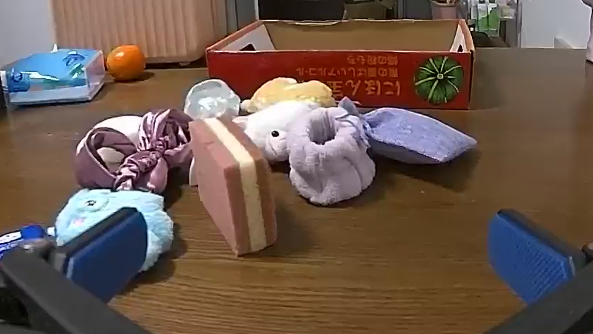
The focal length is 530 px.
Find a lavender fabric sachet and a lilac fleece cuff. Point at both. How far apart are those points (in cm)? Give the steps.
Lavender fabric sachet: pixel (417, 138), depth ≈ 44.1 cm
Lilac fleece cuff: pixel (329, 159), depth ≈ 40.4 cm
Gap across the image ≈ 7.7 cm
Depth gap = 44.1 − 40.4 = 3.7 cm
Total distance = √(gap across the image² + depth gap²) = √(7.7² + 3.7²) = 8.5 cm
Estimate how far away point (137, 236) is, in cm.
12.6
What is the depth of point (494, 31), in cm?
221.8
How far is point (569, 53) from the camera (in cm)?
86.5
